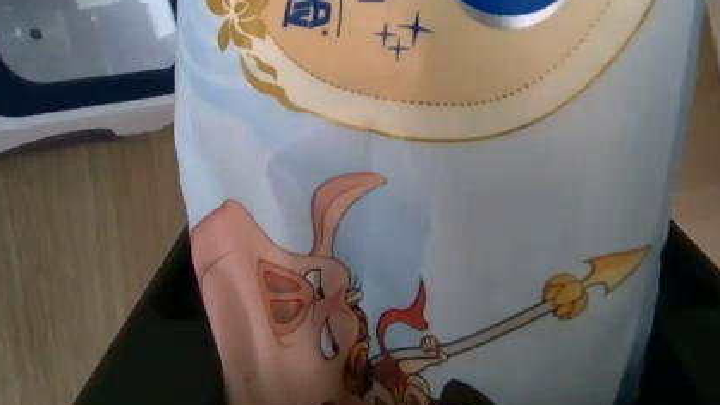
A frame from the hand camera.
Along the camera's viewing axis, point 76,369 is 25.4 cm out.
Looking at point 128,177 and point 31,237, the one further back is point 128,177.
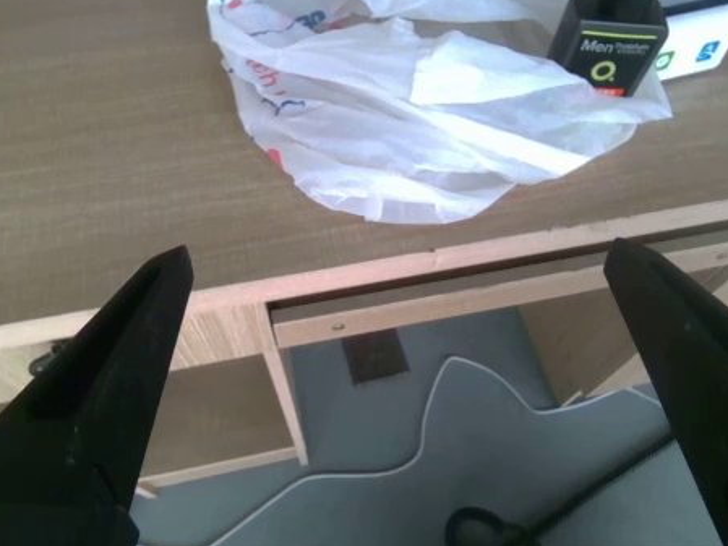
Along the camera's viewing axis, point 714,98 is 46.3 cm out.
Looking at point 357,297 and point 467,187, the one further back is point 357,297.
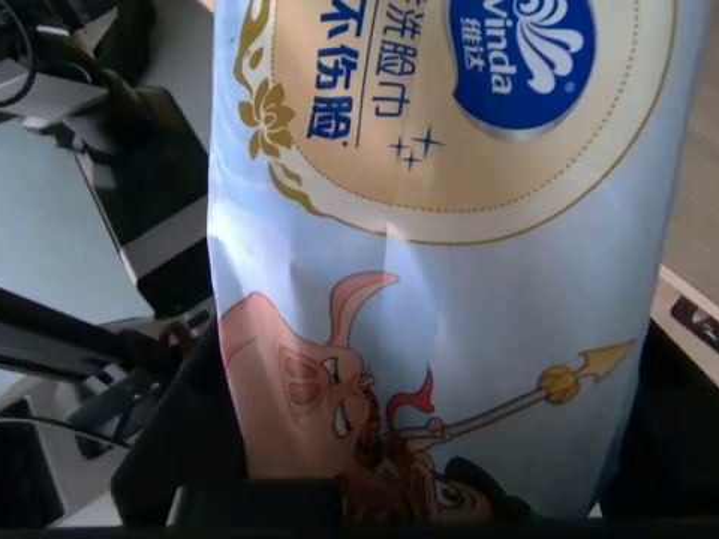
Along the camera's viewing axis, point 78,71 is 49.4 cm out.
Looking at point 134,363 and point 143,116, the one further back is point 143,116.
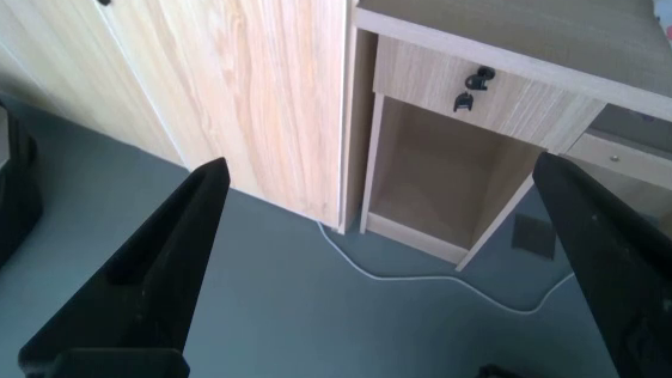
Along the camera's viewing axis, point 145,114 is 90.1 cm out.
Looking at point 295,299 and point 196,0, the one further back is point 295,299.
